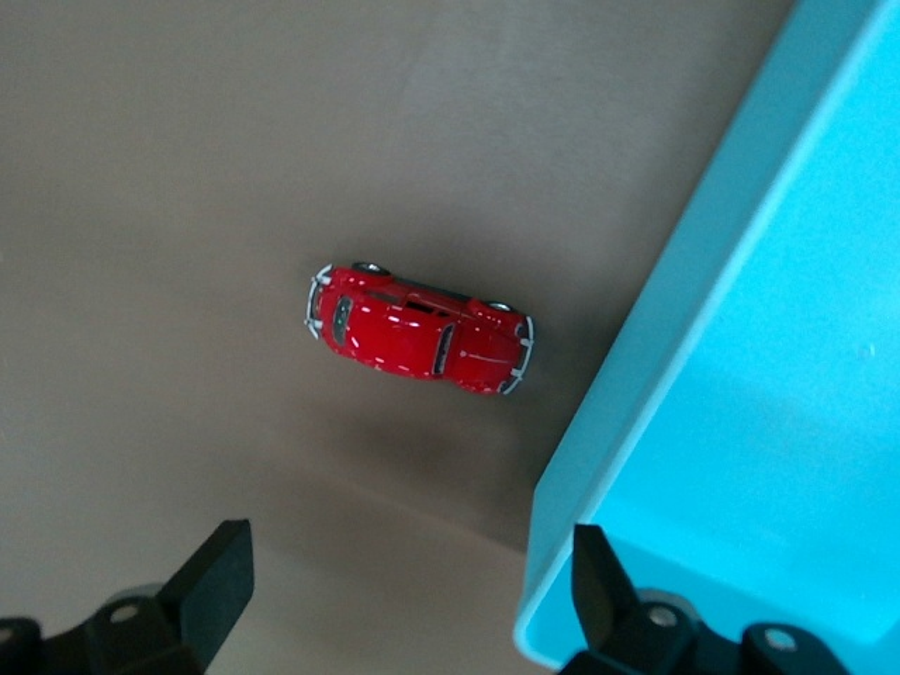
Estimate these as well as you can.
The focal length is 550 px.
Tell me whether the jaws would still fall short of the car once pushed 2 inches along their axis. yes
Which way is the car from the fingertips, left or right, and how far? 0.6 inches left
